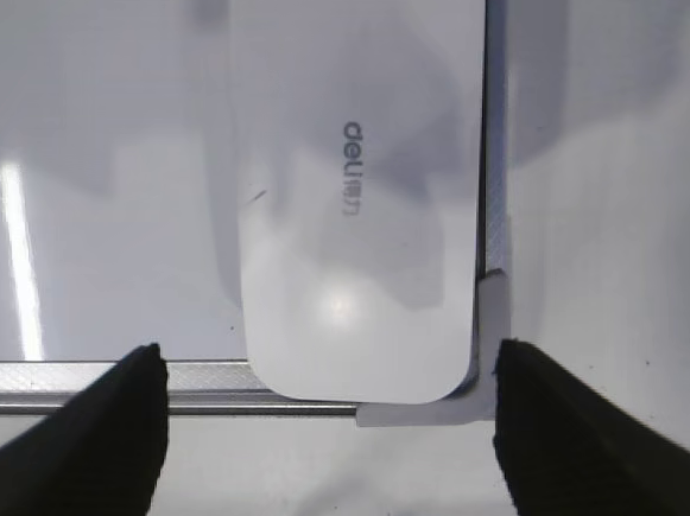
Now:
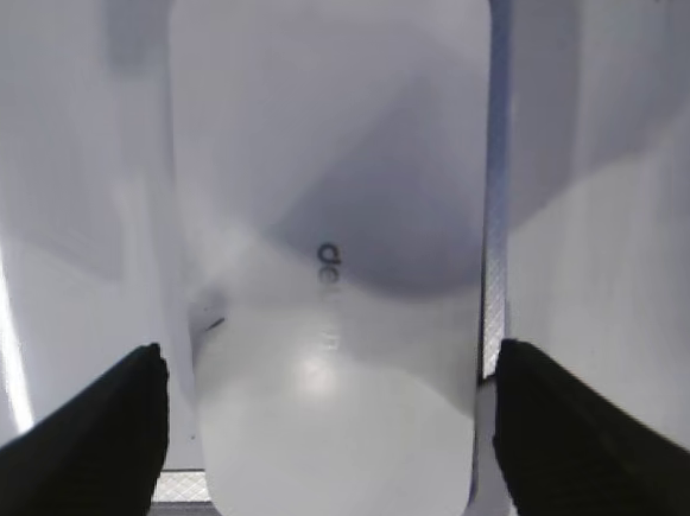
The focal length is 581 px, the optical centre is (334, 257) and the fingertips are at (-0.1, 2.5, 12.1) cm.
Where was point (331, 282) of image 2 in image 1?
[355, 157]
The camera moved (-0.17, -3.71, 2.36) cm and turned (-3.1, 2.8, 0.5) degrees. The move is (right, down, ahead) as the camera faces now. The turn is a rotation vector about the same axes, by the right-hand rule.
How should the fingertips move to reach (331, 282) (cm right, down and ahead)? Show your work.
Same point in image 1: (355, 157)
Lens distortion: small
Corrected for the turn = (355, 157) rotated by (3.1, -2.8, -0.5) degrees = (326, 124)
Disparity in y = 124 - 282 = -158 px
Pixels from centre = 124 - 257 = -133 px
Depth = (focal length * move down - pixels from centre * move ahead) / disparity = (581 * (-3.71) - (-133) * 2.36) / (-158) = (-2155.51 - (-313.88)) / (-158) = -1841.63 / (-158) = 11.7 cm
Right of the camera = (x - centre x) * depth / focal length = (331 - 334) * 11.7 / 581 = -0.1 cm
Down from the camera = (y - centre y) * depth / focal length = (282 - 257) * 11.7 / 581 = 0.5 cm
Offset = (right, down, depth) - fingertips = (-0.1, 0.5, 11.7) - (-0.1, 2.5, 12.1) = (0.0, -2.0, -0.4) cm
If I closed now, would that point be between the fingertips? no
